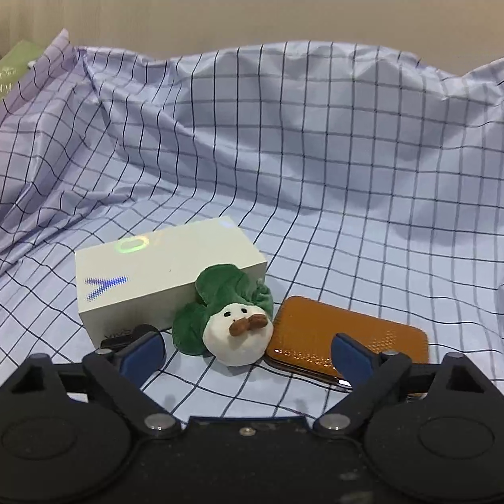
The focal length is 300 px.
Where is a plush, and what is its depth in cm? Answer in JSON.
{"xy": [229, 321], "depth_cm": 20.9}
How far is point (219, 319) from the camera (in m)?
0.21
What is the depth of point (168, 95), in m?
0.42
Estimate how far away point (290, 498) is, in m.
0.04
